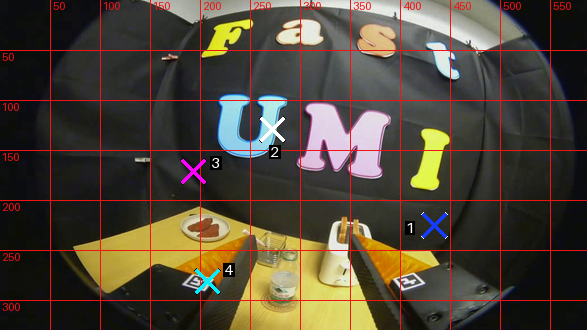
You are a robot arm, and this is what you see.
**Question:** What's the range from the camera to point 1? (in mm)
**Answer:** 641

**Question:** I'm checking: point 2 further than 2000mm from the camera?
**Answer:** No.

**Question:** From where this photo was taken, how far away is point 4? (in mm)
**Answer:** 69

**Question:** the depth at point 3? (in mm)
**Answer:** 926

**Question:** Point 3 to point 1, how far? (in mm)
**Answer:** 1261

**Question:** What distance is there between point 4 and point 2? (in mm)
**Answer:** 748

